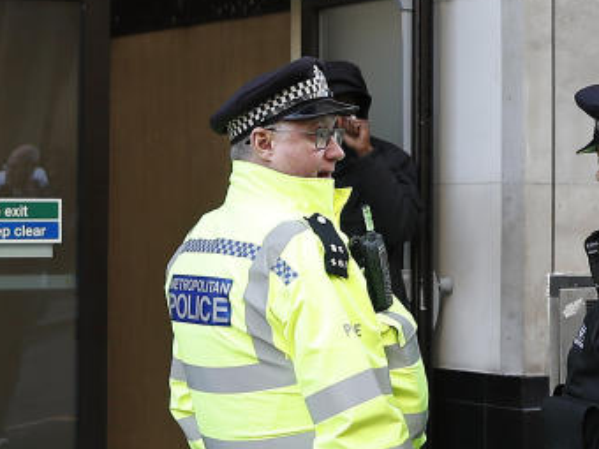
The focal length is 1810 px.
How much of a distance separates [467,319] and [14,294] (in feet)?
6.12

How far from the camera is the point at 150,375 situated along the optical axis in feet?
32.7

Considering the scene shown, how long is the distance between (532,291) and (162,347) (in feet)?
11.0

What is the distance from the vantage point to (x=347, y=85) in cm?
620

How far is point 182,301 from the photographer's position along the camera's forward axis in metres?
4.11

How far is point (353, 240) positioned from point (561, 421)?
64cm

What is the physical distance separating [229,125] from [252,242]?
334mm

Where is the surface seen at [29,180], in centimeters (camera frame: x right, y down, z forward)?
(-113, -18, 750)

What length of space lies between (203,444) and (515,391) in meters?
3.01

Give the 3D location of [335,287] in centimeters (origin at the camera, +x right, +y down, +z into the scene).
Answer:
(8, 13, 385)

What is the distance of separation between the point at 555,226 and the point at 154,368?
11.4 feet

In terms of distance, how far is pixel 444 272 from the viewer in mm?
7272

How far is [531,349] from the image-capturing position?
696cm

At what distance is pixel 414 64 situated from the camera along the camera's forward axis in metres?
7.24

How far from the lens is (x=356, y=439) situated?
149 inches

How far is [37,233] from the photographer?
7488 millimetres

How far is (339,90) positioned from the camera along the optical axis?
6.24 m

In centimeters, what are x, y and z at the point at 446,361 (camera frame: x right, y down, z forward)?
(58, 55, 731)
